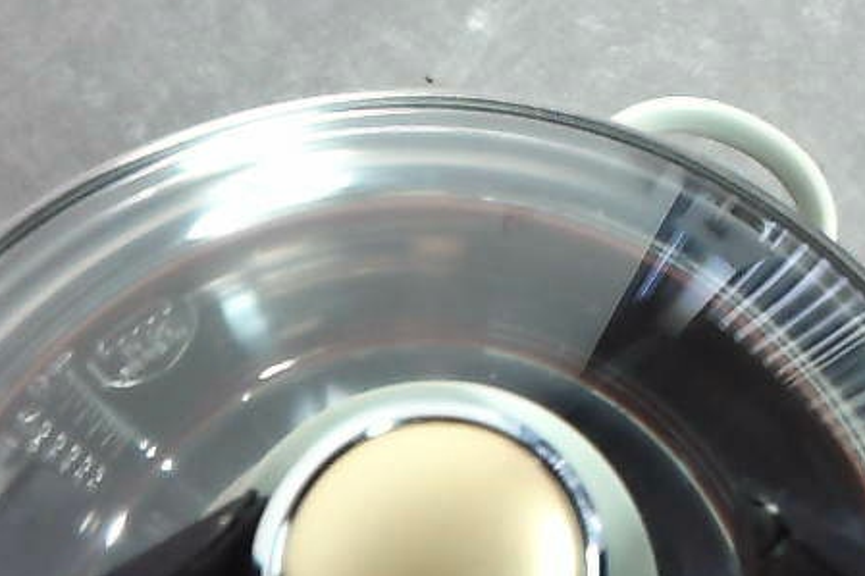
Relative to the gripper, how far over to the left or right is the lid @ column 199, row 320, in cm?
Left by 7.3 centimetres
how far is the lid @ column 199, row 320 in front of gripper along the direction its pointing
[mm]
87 millimetres
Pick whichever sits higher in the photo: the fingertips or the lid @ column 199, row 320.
The lid @ column 199, row 320
